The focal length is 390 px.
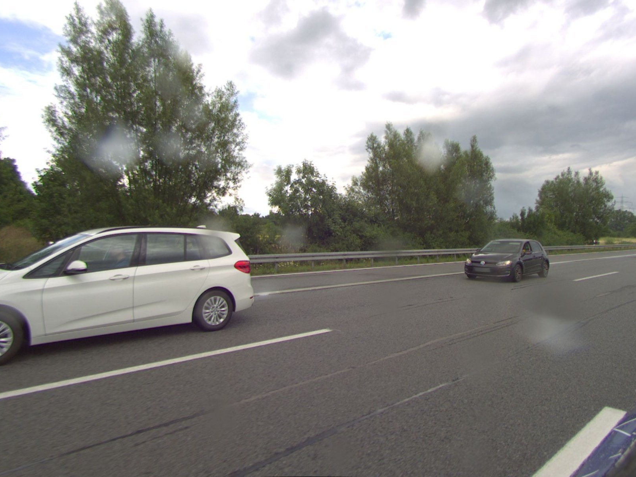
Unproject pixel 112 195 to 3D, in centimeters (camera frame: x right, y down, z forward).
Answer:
(-772, -155, 1462)

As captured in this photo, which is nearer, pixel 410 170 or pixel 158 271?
pixel 158 271

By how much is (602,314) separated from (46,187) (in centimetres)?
2759

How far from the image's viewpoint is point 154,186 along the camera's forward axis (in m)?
16.2

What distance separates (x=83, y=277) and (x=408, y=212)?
990 inches

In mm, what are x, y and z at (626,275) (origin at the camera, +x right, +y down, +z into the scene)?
(11975, 1372, 15605)

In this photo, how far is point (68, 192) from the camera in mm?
14962

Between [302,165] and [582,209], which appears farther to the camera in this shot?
[582,209]

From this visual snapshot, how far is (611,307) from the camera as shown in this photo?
27.2ft

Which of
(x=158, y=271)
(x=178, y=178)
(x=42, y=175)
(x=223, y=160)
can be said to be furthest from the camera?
(x=42, y=175)

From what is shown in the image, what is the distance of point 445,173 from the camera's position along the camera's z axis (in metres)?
31.3

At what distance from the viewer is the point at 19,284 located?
15.2 feet

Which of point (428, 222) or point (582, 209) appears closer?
point (428, 222)

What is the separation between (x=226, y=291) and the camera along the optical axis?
6.43 meters

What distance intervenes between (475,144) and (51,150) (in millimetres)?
28126

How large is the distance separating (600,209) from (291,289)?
5345 cm

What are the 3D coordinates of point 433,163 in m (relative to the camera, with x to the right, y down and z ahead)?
(8.57, -5.30, 29.37)

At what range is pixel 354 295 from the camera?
989 cm

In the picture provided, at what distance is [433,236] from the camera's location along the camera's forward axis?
28.3 m

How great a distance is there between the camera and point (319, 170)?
23.6 meters

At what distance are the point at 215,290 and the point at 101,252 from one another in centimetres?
171

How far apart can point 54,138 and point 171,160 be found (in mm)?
3886

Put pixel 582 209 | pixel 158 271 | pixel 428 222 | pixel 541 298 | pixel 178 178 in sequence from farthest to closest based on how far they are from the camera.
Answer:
pixel 582 209, pixel 428 222, pixel 178 178, pixel 541 298, pixel 158 271
